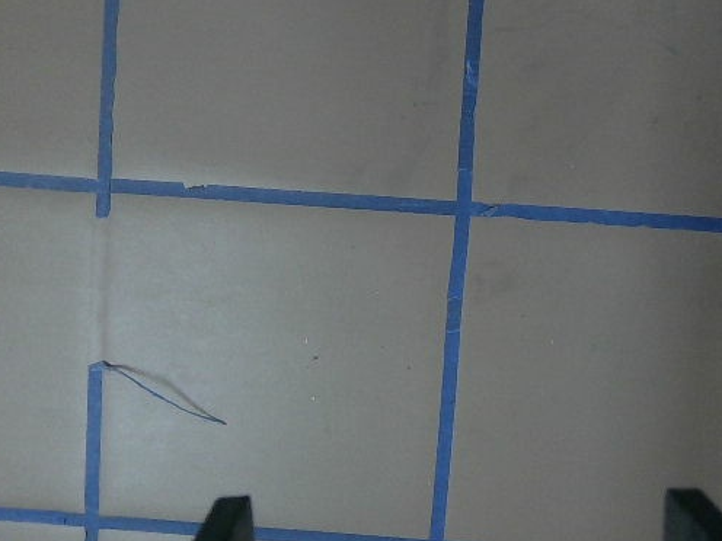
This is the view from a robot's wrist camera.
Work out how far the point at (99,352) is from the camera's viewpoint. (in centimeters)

around 48.5cm

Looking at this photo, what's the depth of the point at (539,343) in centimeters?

around 45.9cm

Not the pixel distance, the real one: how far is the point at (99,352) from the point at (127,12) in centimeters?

around 23.2cm

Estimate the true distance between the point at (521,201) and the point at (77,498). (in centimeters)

around 37.6cm

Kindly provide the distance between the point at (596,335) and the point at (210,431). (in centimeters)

around 27.6cm

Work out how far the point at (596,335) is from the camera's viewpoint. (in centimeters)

around 45.5cm

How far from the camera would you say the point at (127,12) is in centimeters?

around 46.0cm

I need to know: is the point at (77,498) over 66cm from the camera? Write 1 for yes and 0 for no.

0

